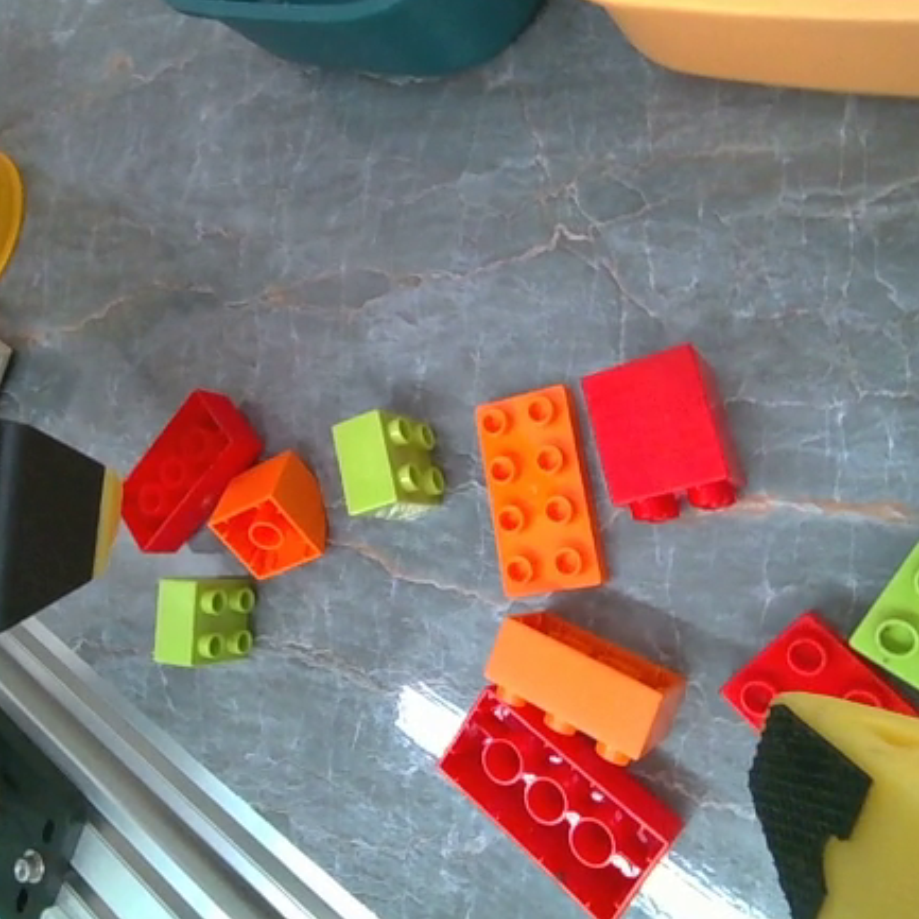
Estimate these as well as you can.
If a tool sits on the right side of the orange lego at (x=550, y=548) in the camera's view and pushes it sideways, will the orange lego at (x=550, y=548) move away from the gripper?
(A) yes
(B) no
B

Is the gripper's left side, from the camera's view, the side facing the orange lego at (x=550, y=548)?
(A) yes
(B) no
B

